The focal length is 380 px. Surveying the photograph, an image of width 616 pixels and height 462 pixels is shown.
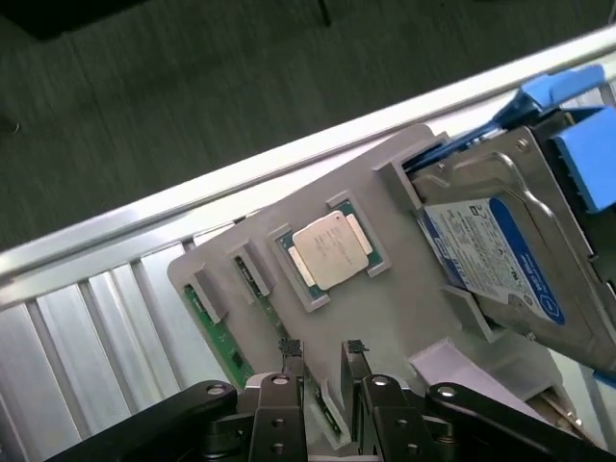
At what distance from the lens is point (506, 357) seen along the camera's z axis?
26.7cm

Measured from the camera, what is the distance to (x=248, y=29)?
1.102 metres

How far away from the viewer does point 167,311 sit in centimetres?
26.8

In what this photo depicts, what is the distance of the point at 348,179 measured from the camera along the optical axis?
261 millimetres

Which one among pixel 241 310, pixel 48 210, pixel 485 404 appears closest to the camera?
pixel 485 404

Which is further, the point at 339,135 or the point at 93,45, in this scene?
the point at 93,45

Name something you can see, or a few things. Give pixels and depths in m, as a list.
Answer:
- hard drive [491, 260]: 0.180 m
- CPU [330, 250]: 0.247 m

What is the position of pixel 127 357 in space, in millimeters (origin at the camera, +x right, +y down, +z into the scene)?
(-129, 88, 270)

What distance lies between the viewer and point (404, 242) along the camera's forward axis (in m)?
0.262

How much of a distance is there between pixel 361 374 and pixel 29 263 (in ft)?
0.854

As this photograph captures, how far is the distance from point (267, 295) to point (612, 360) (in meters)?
0.186

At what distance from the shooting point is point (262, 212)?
261 mm

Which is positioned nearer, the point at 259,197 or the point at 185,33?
the point at 259,197

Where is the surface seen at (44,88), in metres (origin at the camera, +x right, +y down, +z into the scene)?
(-0.760, -0.427, 1.085)

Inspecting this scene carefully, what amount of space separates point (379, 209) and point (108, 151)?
3.492ft

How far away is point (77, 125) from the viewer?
108.8 centimetres

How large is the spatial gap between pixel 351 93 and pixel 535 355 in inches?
38.65

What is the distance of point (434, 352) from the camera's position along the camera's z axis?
0.259m
